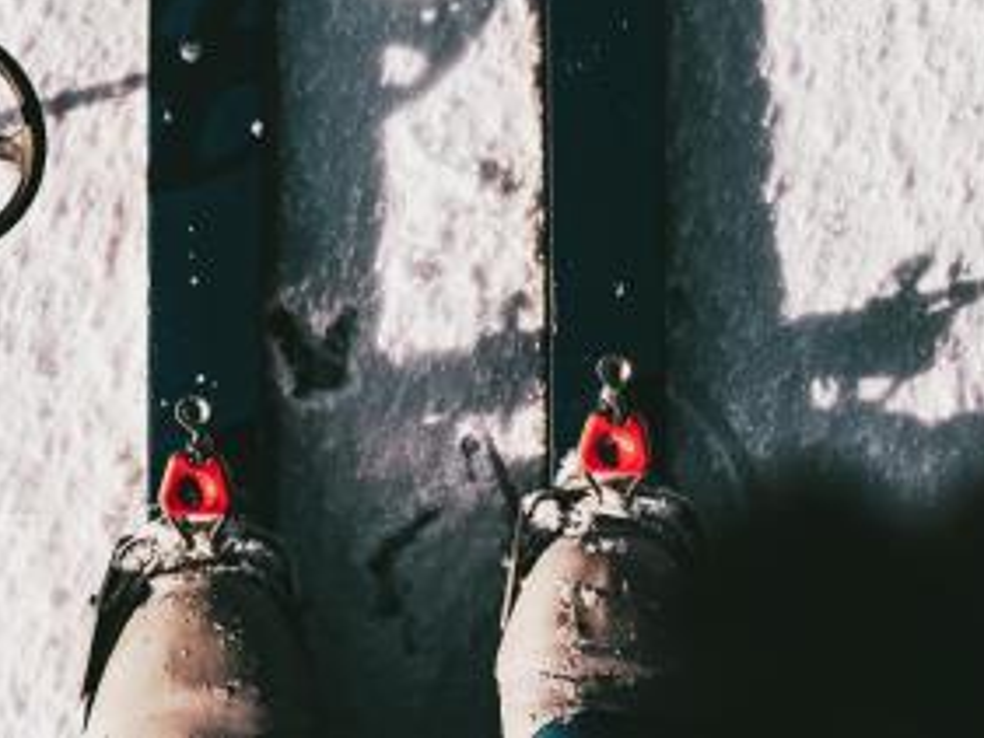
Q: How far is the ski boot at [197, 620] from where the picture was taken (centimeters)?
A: Roughly 133.1 cm from the viewpoint.
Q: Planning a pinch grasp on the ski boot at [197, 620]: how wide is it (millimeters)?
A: Best guess: 103 mm.
